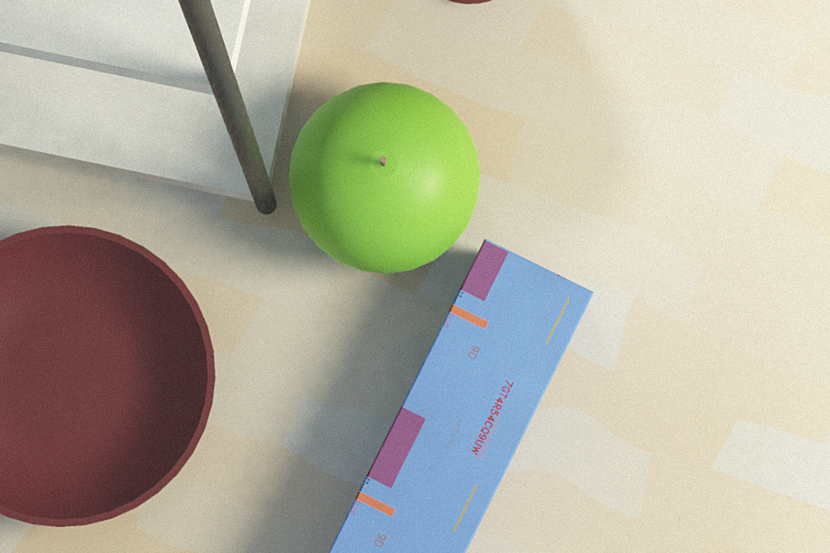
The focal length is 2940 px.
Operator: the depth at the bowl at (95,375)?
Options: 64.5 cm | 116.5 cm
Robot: 116.5 cm
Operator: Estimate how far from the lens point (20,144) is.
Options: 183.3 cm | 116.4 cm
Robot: 116.4 cm
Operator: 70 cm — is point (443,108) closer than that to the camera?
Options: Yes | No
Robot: No
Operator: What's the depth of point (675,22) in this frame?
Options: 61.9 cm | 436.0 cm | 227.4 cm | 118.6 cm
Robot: 118.6 cm
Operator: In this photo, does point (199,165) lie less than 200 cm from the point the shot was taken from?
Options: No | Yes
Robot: Yes
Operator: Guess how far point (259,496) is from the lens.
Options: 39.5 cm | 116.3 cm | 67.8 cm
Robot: 116.3 cm
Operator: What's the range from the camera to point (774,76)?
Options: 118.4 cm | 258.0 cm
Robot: 118.4 cm
